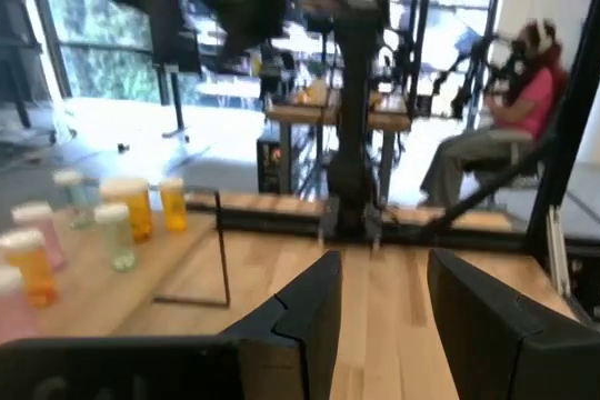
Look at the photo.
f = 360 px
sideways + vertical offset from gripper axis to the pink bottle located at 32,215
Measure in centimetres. Left: 29 centimetres and down: 6 centimetres.
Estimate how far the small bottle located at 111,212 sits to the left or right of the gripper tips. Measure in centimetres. Left: 23 centimetres.
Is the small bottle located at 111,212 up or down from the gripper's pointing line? Down.
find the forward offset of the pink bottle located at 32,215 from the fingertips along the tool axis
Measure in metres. Approx. 0.19 metres.
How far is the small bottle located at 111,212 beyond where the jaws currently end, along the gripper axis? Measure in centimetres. Approx. 20 centimetres.
